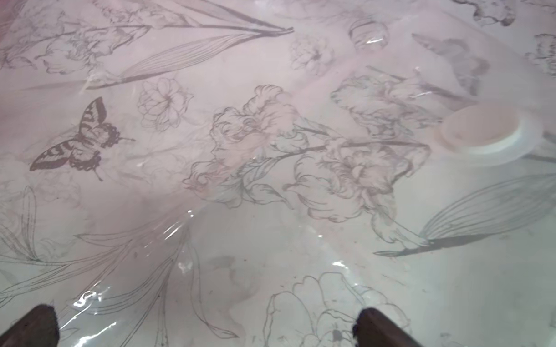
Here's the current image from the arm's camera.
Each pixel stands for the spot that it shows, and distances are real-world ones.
- Now find how far point (13, 29) is from point (255, 242). A rough figure will do.
- About 14 inches
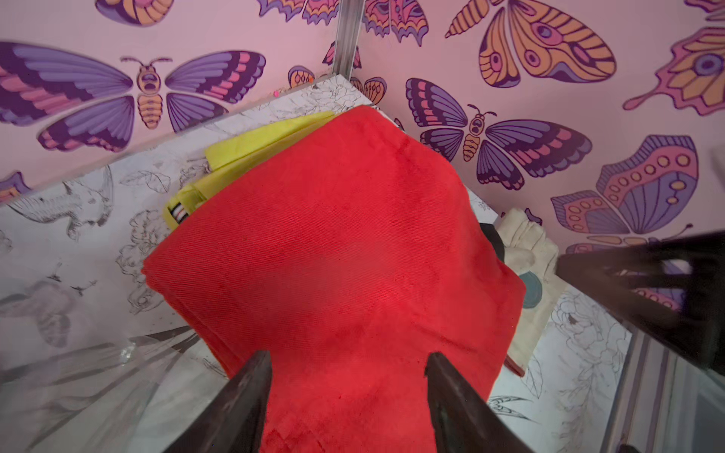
- Now find how far point (319, 48) is from point (623, 313). A rough figure will do.
- About 24 inches
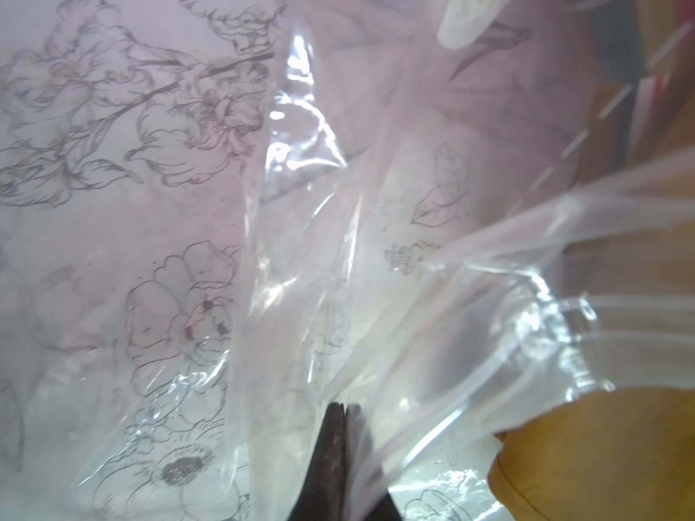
- Now find how far point (179, 196) is from point (273, 61). A rough figure will do.
- About 4 inches
